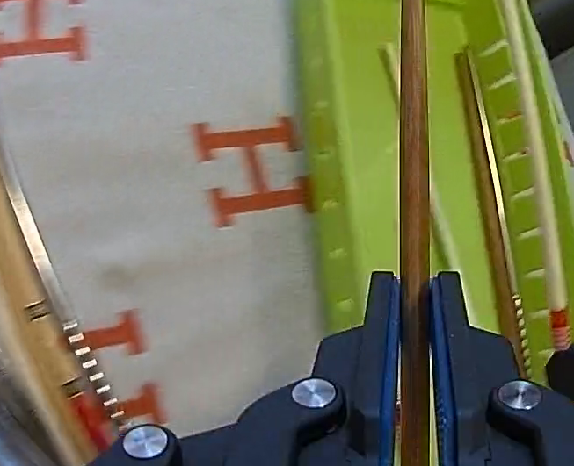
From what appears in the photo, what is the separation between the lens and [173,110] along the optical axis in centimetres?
22.4

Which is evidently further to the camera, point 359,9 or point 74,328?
point 359,9

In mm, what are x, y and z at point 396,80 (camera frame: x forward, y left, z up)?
(259, -54, 76)

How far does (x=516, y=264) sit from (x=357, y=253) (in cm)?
11.2

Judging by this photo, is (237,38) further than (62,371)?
Yes

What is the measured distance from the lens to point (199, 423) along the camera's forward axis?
0.674ft

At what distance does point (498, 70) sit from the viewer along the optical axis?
0.26 metres

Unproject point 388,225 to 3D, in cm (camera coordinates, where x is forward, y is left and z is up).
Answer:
(24.2, -4.6, 0.3)

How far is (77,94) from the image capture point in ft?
0.69

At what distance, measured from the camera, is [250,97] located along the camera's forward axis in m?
0.24

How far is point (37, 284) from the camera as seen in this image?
0.19m

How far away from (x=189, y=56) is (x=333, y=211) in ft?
0.31

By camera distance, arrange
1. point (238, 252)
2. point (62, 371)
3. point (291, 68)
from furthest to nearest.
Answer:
1. point (291, 68)
2. point (238, 252)
3. point (62, 371)

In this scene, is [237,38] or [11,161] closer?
[11,161]

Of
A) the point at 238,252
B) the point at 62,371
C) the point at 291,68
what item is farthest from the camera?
the point at 291,68

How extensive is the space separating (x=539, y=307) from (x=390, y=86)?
13.5 cm

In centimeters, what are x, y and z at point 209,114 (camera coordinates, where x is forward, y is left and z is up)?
(22.8, 3.4, 5.0)

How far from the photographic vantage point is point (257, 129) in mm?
235

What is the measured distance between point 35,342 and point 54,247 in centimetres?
3.7

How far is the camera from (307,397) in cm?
8.4

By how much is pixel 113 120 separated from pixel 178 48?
4.4 cm

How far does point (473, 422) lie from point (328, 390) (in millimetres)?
23

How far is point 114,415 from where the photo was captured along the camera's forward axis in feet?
0.64
